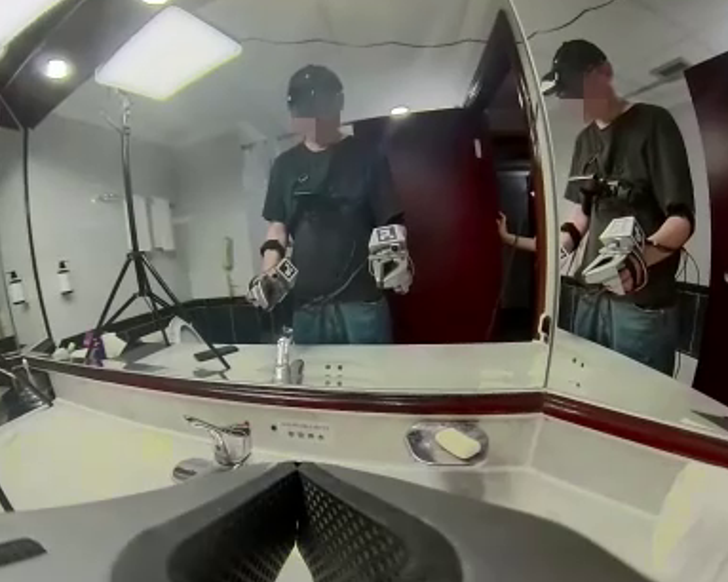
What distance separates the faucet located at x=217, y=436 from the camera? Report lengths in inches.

I'd say 12.5 inches.

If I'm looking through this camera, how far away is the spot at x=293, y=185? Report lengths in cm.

Looks like 101.0 centimetres.

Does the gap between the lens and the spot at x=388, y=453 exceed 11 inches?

yes

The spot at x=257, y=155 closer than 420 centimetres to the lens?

yes

